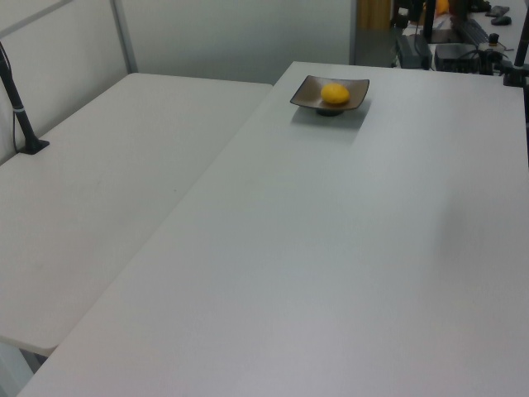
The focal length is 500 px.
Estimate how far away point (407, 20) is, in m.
0.97
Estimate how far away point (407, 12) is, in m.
0.96
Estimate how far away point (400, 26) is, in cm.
98.5
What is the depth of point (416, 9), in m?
1.04
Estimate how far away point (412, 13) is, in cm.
105.3
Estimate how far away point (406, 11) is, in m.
0.96
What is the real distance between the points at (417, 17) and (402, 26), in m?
0.09
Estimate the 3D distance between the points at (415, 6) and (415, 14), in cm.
1.6
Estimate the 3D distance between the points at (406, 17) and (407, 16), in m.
0.002
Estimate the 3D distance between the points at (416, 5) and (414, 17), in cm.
2.4
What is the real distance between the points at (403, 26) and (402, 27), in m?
0.006
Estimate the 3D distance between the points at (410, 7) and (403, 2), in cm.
2.2
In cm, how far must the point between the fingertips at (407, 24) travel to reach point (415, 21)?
4.4
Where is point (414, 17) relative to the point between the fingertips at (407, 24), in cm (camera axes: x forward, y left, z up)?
2.9, -2.4, 2.4
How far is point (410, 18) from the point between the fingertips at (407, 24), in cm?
4.5
